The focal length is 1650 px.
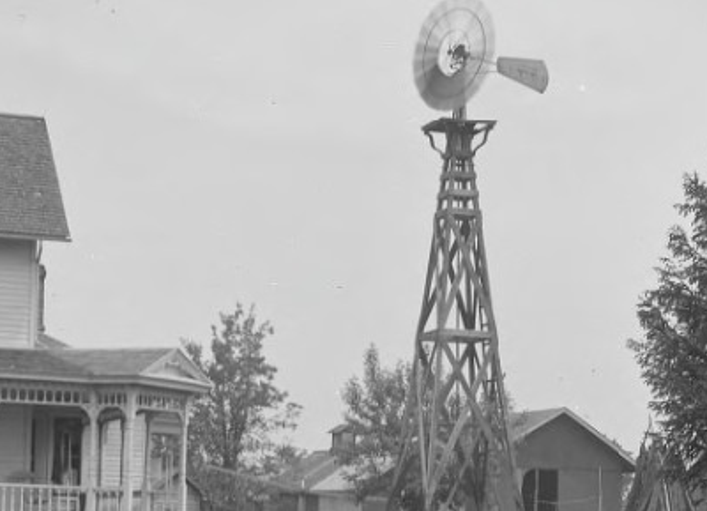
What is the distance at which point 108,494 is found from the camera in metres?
25.4

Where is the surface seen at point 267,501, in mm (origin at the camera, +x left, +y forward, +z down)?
(2265, 43530, 6500)

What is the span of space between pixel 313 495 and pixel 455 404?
81.6 ft

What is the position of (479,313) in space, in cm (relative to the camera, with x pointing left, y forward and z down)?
(-203, 2702, 95)

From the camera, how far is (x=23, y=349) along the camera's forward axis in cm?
2564

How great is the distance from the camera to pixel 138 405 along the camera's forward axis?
25.5 metres

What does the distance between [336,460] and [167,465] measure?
13543 mm

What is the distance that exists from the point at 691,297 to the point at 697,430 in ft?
4.78

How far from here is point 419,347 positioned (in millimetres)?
27043

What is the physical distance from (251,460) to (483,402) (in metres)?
19.1

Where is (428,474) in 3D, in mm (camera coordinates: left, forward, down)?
(-1189, 26470, 3498)

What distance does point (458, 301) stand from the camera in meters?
26.9

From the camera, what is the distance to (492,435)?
26770 millimetres

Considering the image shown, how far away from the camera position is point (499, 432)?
27.1 metres

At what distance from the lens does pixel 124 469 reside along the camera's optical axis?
81.7 ft

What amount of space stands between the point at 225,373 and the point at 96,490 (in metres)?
18.7

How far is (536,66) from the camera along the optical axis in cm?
2305
